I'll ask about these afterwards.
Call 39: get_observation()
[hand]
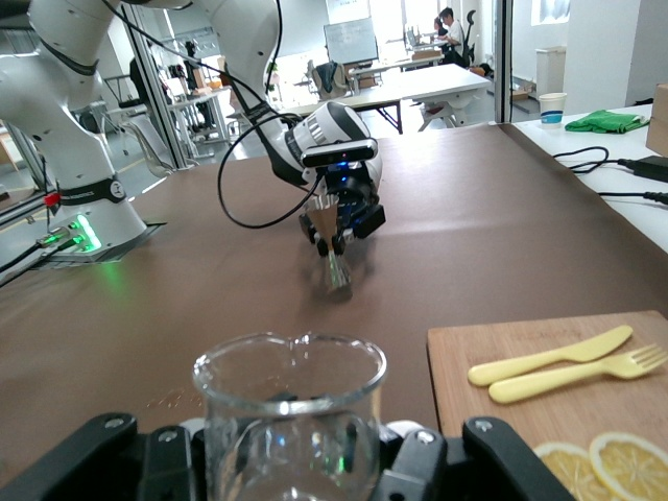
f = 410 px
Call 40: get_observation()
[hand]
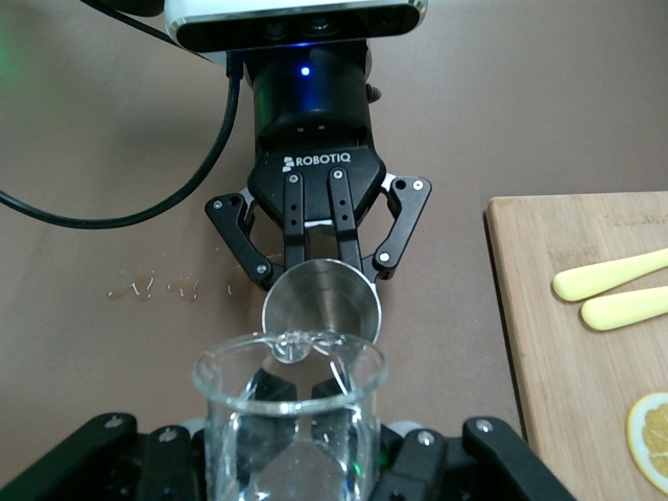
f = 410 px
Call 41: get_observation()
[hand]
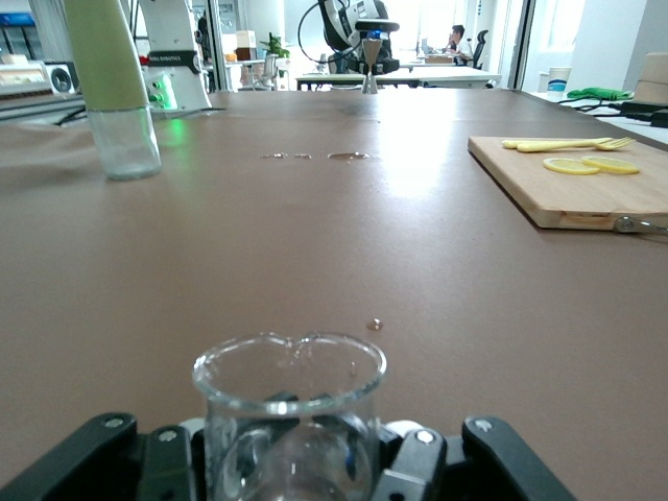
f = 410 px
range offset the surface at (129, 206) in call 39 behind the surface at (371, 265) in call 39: 27.1 centimeters
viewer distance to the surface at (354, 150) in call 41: 63.3 centimeters
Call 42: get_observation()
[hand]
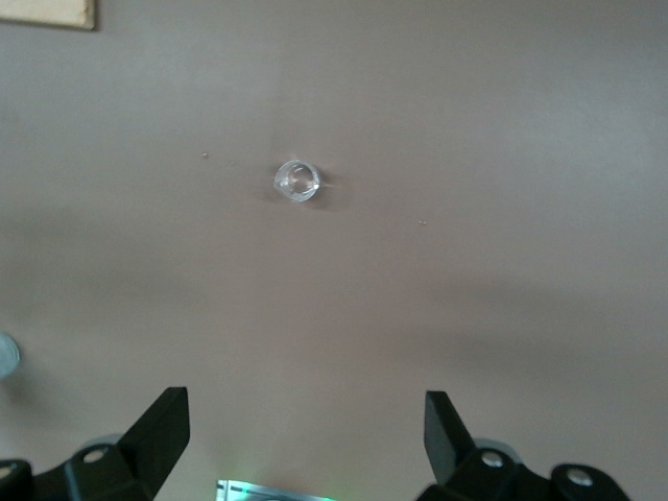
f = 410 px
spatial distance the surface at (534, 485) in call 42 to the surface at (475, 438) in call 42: 56.9 centimeters
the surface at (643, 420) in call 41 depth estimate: 16.8 centimeters
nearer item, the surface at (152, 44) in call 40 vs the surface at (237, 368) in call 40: the surface at (237, 368) in call 40
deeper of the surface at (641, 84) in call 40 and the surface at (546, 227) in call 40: the surface at (641, 84) in call 40
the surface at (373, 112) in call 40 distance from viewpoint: 40.1 centimeters
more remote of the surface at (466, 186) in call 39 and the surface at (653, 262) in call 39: the surface at (466, 186) in call 39
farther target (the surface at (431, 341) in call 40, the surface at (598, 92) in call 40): the surface at (598, 92) in call 40
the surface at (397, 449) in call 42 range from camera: 61.5 centimeters
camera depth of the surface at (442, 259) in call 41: 30.2 centimeters
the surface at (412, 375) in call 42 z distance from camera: 58.5 centimeters
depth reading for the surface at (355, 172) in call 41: 51.9 centimeters
